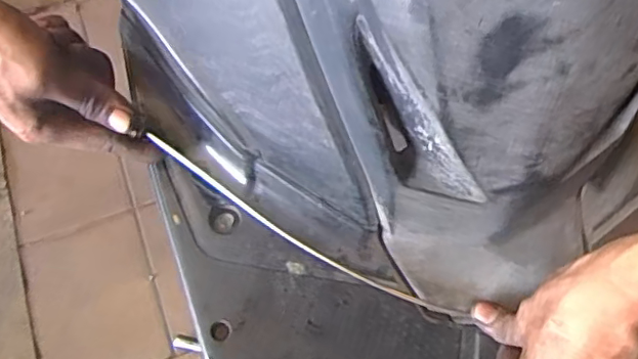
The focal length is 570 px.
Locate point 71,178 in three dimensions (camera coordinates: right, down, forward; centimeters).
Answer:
(-33.3, -0.1, 77.8)

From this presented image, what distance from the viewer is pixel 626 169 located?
403 mm

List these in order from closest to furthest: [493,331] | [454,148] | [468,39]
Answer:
1. [468,39]
2. [454,148]
3. [493,331]

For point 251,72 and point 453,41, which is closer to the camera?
point 453,41

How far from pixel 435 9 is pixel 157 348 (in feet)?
1.830

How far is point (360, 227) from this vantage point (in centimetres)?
37.5

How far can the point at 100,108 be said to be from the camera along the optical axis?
362 mm

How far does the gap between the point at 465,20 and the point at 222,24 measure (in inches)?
5.12

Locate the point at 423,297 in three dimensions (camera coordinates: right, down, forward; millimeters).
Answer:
(70, 78, 377)

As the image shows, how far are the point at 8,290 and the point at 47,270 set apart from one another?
0.163 ft

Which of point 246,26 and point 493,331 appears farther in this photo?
point 493,331

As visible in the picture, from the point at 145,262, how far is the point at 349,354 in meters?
0.433

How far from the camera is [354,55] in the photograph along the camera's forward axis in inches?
10.32

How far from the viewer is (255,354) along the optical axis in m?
0.358

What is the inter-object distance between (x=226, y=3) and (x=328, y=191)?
131 millimetres

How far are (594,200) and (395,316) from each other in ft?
0.539

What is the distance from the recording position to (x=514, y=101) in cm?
26.3

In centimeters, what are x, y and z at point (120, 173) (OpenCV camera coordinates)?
(-26.6, -0.8, 77.4)

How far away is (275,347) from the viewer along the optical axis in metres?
0.360

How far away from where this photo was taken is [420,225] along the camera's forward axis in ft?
1.191

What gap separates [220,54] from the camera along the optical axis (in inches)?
12.50

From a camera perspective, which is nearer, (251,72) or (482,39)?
(482,39)

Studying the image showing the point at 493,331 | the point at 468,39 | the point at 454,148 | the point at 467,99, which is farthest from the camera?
the point at 493,331
